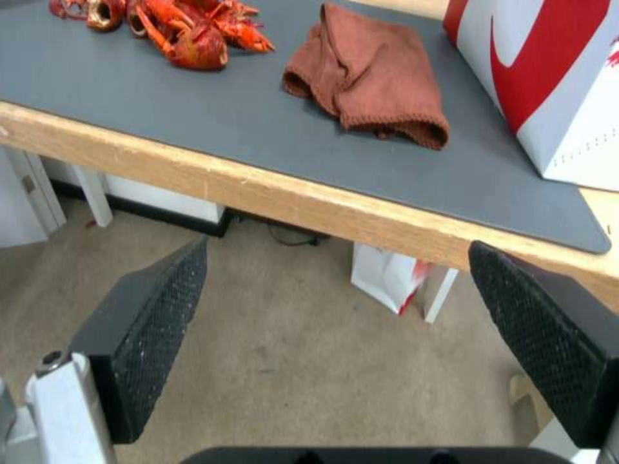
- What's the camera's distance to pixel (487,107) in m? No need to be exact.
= 0.31
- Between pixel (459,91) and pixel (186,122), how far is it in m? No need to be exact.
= 0.27
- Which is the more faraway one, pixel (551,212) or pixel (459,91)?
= pixel (459,91)
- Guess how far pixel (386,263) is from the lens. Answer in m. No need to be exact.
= 1.02
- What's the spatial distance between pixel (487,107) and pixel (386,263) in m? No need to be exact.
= 0.74
